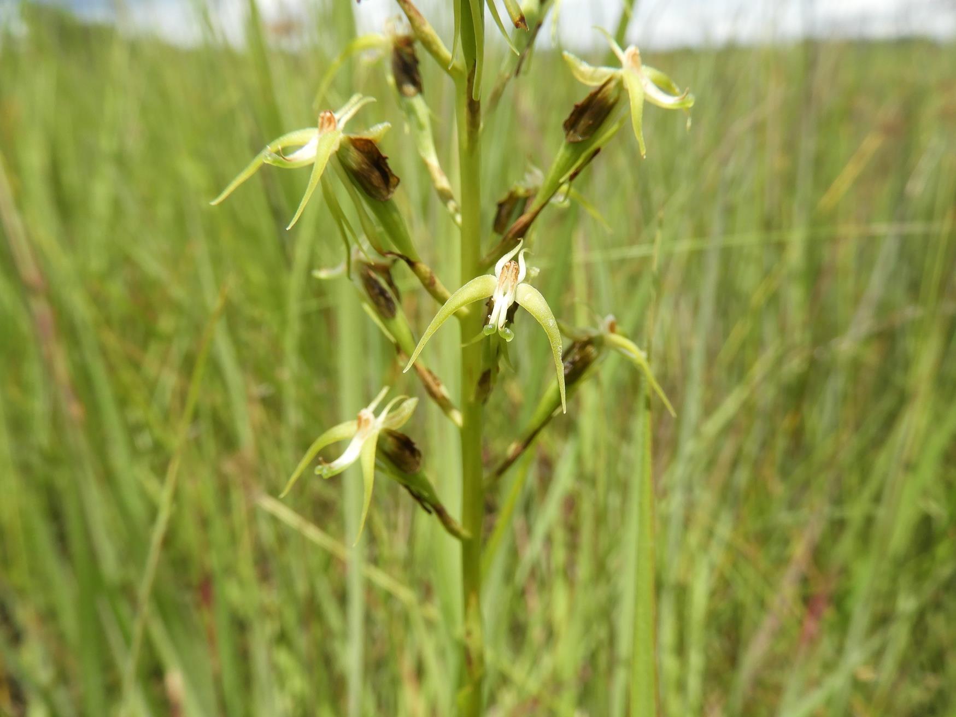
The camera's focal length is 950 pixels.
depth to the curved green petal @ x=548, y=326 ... 11.2 cm
